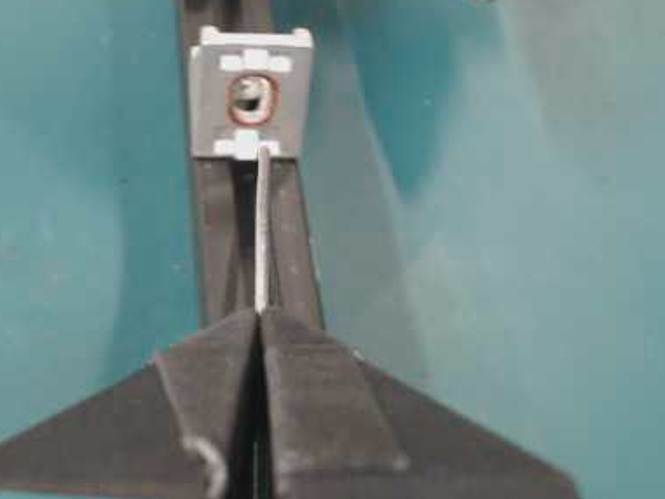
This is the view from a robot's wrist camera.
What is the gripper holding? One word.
Wire

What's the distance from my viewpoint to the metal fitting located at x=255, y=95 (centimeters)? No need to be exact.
20 centimeters.

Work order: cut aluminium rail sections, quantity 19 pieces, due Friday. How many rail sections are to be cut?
19 pieces

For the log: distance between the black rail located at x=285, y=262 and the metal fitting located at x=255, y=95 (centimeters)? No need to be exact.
3 centimeters.

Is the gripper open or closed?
Nearly closed

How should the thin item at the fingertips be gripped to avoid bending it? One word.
Gently

